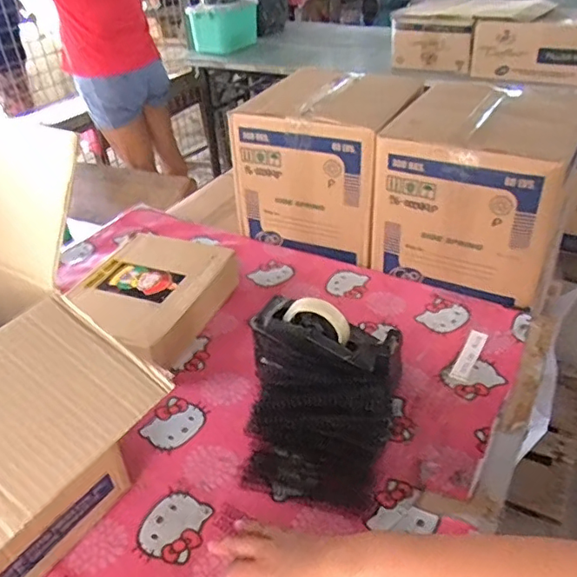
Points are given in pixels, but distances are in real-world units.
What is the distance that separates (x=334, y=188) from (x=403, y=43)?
4.140 ft

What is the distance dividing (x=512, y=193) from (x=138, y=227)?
0.742 metres

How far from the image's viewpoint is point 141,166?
6.841ft

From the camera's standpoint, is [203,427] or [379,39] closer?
[203,427]

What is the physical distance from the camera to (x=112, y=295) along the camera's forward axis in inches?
33.34

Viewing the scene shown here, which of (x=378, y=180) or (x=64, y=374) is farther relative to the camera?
(x=378, y=180)

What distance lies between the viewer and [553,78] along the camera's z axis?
67.42 inches

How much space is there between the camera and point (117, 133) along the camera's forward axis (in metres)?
2.038

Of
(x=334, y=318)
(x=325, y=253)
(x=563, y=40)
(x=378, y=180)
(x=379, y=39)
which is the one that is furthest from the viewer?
(x=379, y=39)

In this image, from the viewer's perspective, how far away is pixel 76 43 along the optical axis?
1.862 m

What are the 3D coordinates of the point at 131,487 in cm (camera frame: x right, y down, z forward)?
(-18.7, 23.7, 65.3)

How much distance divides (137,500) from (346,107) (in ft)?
2.529

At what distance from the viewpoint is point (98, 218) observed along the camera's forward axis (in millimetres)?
1912

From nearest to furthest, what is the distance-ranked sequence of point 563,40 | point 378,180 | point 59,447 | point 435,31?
1. point 59,447
2. point 378,180
3. point 563,40
4. point 435,31

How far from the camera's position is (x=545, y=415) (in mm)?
1142

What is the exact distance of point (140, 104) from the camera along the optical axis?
6.627 ft

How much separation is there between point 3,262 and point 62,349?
0.437 ft

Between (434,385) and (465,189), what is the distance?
0.296m

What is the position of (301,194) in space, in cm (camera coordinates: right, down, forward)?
(2.4, -17.1, 99.3)

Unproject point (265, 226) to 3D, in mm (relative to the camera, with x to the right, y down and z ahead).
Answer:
(-45, -122, 1075)

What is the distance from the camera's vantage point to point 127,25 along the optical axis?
1.926 m

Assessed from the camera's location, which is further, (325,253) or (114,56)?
(114,56)

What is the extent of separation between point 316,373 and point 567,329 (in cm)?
134.8
